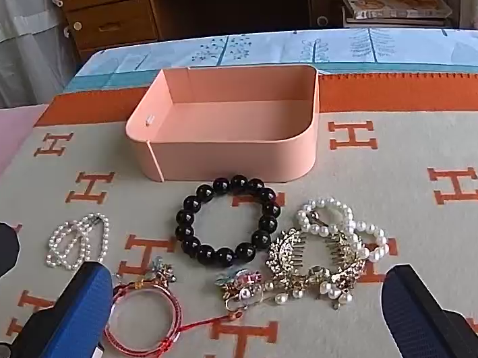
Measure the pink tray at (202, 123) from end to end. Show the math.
Physical size ≈ 19.0 cm
Edges: (127, 123), (316, 123)
Size in pixels = 316 - 127 = 189 px
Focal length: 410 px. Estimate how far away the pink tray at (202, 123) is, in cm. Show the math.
Depth = focal length × physical size / size in pixels = 410 × 19.0 / 189 = 41.2 cm
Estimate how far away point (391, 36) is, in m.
0.550
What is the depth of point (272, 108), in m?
0.448
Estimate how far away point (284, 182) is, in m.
0.364
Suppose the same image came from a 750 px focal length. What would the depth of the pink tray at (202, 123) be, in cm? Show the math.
Depth = focal length × physical size / size in pixels = 750 × 19.0 / 189 = 75.4 cm
